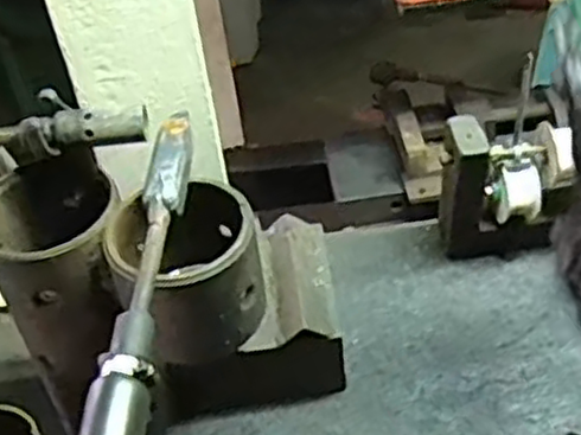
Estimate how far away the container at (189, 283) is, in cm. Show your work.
Endpoints: (192, 180), (191, 364)
Actual size ≈ 11.3 cm
Size in the image = sqrt((192 - 191)^2 + (364 - 180)^2) = 184 px
Focal length ≈ 840 px
Depth = focal length * actual size / size in the image = 840 * 11.3 / 184 = 51.6 cm
